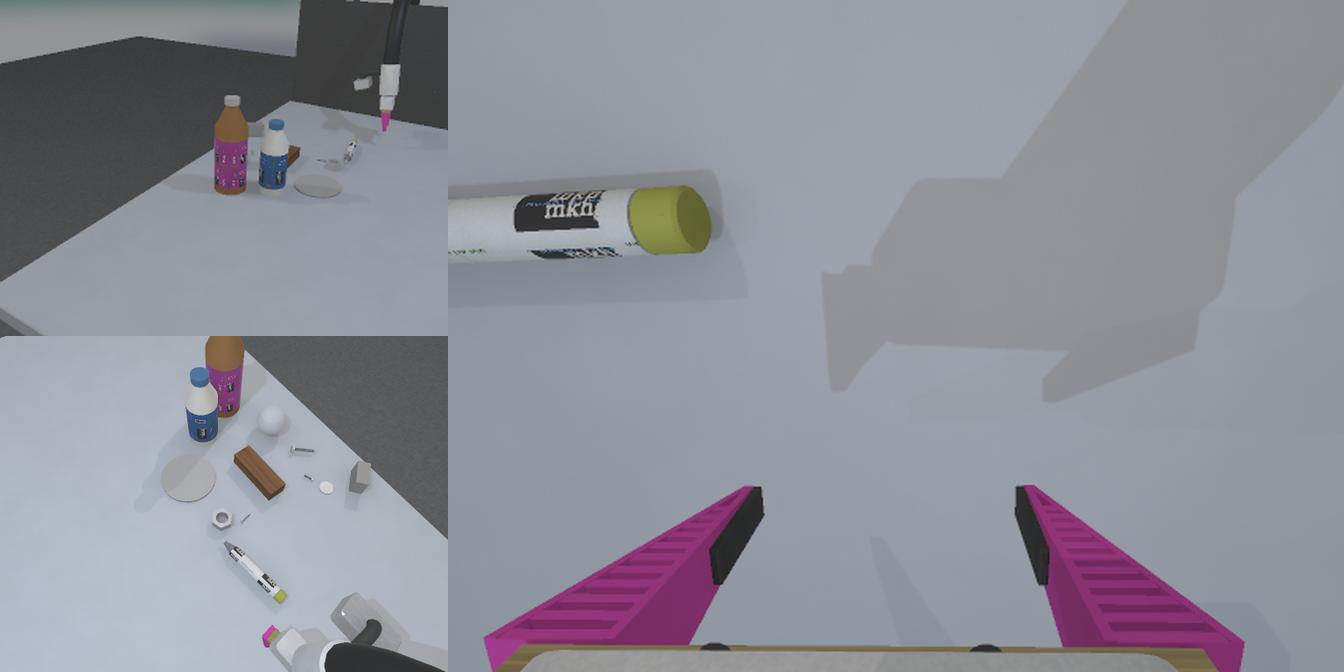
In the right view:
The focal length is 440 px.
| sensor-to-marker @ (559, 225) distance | 12 cm |
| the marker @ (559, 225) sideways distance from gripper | Left by 9 cm |
